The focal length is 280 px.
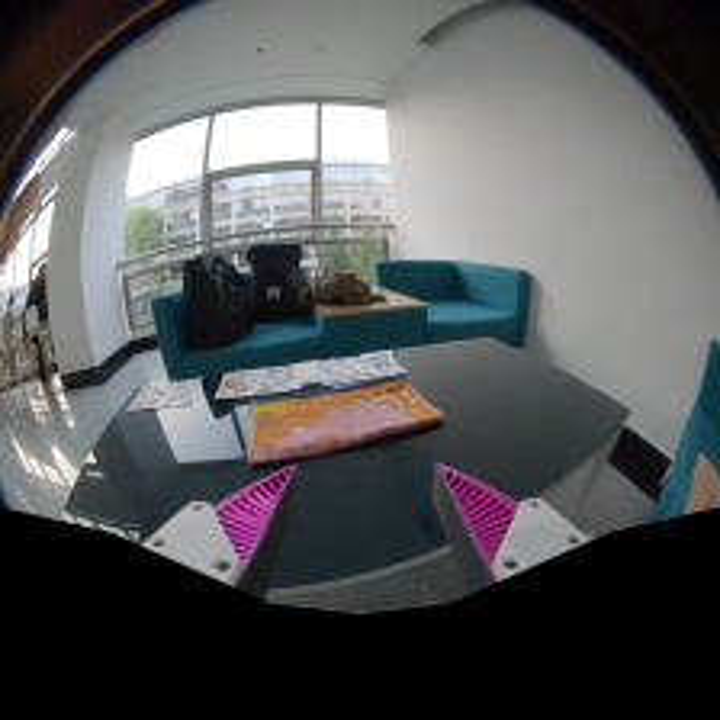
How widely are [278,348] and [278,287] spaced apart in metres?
0.487

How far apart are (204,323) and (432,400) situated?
2.935 ft

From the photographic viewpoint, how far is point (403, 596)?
0.202 m

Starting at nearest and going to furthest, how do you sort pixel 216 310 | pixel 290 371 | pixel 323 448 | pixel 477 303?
pixel 323 448
pixel 290 371
pixel 216 310
pixel 477 303

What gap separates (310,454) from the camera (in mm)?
422

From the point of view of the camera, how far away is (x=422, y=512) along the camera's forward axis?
30.9 cm

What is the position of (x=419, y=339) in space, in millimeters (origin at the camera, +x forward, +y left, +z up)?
(1227, -260, 89)

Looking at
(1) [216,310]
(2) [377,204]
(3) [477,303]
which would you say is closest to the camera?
(1) [216,310]

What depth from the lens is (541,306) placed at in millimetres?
1260

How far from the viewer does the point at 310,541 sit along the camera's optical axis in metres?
0.274

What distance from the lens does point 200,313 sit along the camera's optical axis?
3.141 ft

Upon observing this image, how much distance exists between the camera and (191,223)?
2.464 meters

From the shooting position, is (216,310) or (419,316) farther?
(419,316)

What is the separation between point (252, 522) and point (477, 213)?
6.567ft

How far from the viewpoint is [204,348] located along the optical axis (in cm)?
101.0

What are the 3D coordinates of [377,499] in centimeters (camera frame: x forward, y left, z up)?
(33.6, -2.2, -18.4)

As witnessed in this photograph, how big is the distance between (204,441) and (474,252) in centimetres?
189.7

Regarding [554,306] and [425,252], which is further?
[425,252]

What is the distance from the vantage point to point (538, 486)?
313 millimetres

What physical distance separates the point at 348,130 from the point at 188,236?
2.243 metres

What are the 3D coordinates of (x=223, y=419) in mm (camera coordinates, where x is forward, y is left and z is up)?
(516, 279, -123)

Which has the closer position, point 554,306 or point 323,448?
point 323,448

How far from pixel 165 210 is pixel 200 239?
665 mm
